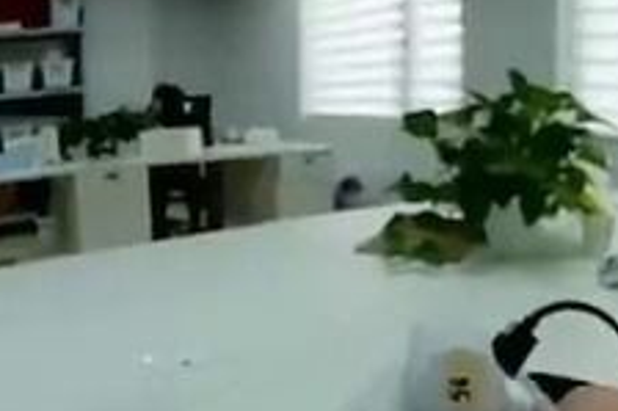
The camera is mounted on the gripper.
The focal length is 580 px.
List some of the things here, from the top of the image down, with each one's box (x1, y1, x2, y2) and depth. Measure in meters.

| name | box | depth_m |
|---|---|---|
| white storage bin | [0, 61, 36, 94] | 4.878 |
| green potted plant | [381, 69, 607, 265] | 0.982 |
| green potted plant | [61, 108, 154, 160] | 3.479 |

